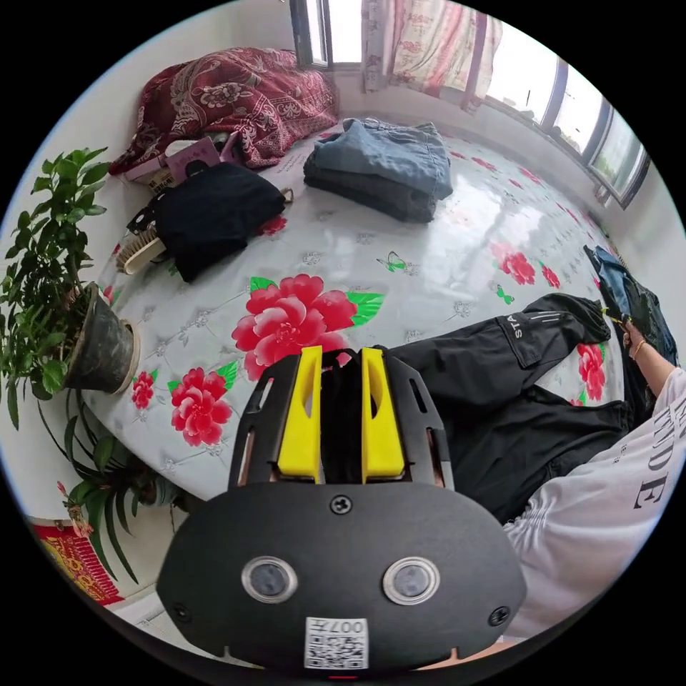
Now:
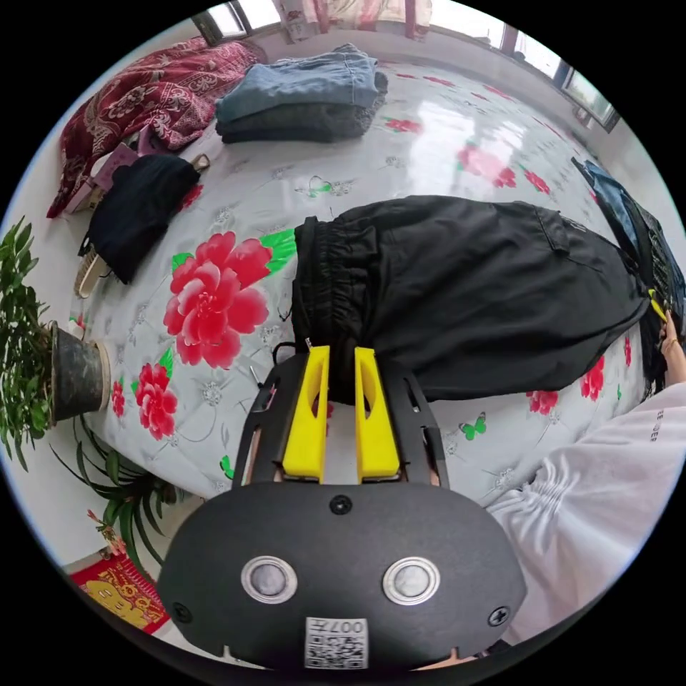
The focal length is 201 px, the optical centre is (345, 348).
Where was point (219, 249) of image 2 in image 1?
[305, 288]
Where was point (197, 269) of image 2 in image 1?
[281, 300]
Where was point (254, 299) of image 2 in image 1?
[337, 342]
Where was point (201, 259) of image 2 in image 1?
[285, 291]
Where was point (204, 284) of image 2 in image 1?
[287, 315]
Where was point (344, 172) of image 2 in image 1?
[415, 255]
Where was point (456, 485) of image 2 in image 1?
hidden
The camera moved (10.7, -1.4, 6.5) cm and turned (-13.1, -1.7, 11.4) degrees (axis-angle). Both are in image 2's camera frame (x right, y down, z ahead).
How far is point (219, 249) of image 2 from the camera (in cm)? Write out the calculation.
Same point in image 1: (305, 288)
Lens distortion: too large to triangulate
Estimated depth: about 25.3 cm
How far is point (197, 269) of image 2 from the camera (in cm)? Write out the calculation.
Same point in image 1: (281, 300)
Lens distortion: too large to triangulate
Estimated depth: about 25.4 cm
